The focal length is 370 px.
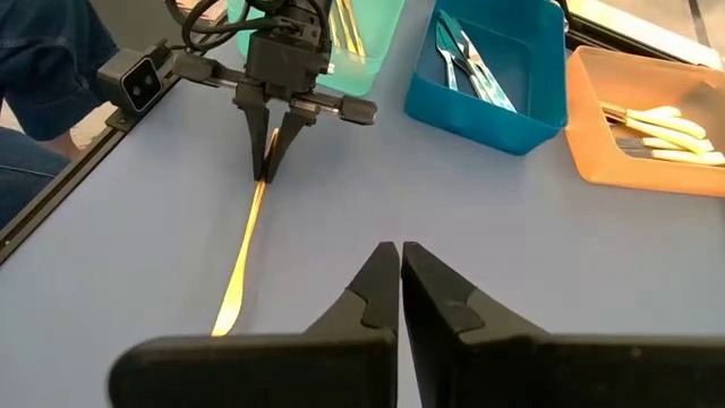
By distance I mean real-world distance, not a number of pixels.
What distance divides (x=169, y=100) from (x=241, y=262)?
20.8 centimetres

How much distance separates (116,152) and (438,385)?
0.399 meters

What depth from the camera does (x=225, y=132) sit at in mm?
398

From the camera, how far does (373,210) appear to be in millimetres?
388

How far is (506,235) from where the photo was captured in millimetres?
406

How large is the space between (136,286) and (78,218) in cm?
8.6

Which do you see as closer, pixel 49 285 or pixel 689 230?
pixel 49 285

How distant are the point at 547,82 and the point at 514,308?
30.9 centimetres

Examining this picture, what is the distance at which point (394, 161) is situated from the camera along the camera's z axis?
0.423m

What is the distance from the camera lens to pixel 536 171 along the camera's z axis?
1.509 feet

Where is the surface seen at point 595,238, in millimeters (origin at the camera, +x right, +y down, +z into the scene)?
(273, 39, 429)

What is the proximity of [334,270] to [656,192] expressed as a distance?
445 mm

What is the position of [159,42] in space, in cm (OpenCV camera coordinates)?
(-21.6, -17.3, 39.0)

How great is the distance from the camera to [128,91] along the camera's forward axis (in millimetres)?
349

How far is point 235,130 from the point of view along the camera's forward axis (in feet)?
1.317

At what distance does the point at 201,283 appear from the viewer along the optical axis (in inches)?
12.59

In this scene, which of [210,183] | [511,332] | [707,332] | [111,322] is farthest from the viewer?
[707,332]

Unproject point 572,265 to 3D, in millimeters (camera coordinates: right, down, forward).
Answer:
(232, 67, 404)

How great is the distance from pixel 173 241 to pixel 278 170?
0.399 ft

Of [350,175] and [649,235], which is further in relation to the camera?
[649,235]

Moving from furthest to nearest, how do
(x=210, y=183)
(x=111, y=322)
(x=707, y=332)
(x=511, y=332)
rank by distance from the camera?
(x=707, y=332) > (x=210, y=183) > (x=111, y=322) > (x=511, y=332)

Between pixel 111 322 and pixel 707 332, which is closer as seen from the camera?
pixel 111 322

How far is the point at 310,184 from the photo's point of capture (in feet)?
1.274
